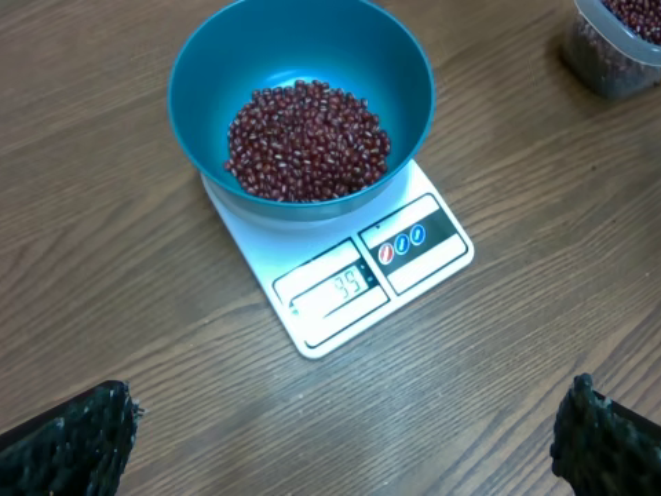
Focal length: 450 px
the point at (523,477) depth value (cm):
29.4
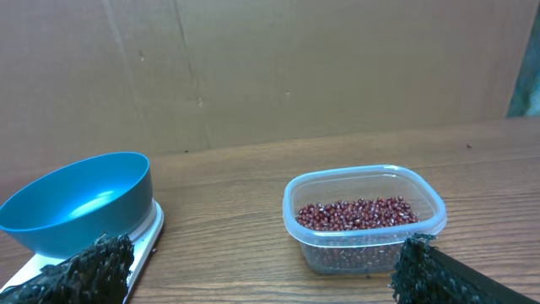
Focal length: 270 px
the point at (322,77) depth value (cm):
56.9
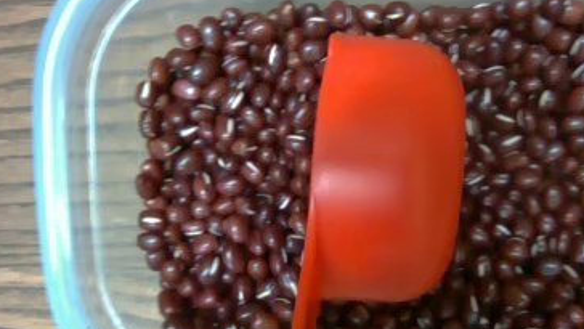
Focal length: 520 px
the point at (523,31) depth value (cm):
13.4
